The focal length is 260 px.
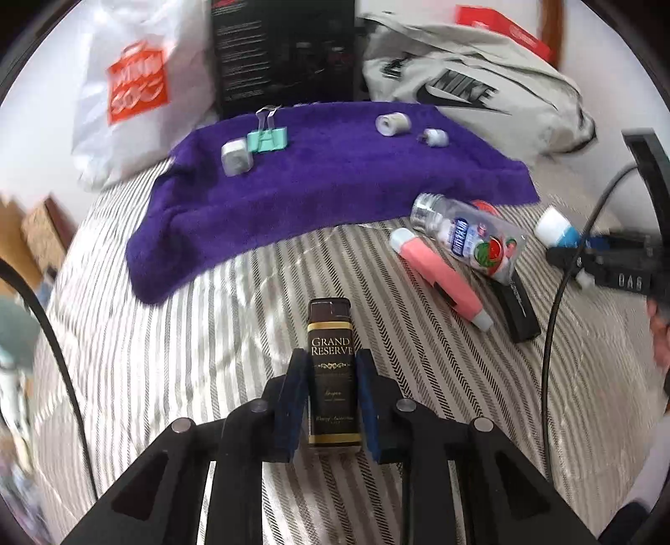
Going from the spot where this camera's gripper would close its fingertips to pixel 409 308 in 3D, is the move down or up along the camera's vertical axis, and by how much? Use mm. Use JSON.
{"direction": "up", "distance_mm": 24}

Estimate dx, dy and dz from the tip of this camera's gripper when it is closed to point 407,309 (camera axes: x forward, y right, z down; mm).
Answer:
(14, 44, -24)

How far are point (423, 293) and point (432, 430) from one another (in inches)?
3.97

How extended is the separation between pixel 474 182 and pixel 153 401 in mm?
277

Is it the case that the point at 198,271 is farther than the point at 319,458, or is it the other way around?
the point at 198,271

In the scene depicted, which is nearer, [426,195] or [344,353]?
[344,353]

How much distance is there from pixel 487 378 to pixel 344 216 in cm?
13.9

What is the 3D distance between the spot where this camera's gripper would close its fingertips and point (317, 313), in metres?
0.024

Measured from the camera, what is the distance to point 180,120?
24.3cm

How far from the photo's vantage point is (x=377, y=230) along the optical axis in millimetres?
182

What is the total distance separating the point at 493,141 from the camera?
0.918 ft

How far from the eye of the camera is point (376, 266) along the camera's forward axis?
0.536ft

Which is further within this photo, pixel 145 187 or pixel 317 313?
pixel 145 187

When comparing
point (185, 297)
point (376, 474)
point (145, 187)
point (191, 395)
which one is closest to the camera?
point (376, 474)

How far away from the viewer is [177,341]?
0.437 ft

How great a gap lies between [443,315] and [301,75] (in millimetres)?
374

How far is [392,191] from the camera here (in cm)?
16.6

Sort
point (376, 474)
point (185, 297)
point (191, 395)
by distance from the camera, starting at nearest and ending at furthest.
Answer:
1. point (376, 474)
2. point (191, 395)
3. point (185, 297)

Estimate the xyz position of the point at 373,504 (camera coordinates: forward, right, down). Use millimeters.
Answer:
(85, 19, 96)

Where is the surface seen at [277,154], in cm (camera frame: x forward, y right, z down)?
(24.5, -5.8, -14.7)

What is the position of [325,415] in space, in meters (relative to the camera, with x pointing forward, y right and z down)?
(0.105, -0.003, 0.055)

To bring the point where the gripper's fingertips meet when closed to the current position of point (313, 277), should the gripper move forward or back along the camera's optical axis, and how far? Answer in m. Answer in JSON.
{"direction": "forward", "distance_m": 0.028}

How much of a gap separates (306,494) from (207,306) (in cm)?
12.0

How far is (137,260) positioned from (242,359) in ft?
0.282

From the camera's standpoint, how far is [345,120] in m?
0.288

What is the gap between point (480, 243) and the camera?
0.453 ft

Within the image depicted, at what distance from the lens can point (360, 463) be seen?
0.097 meters
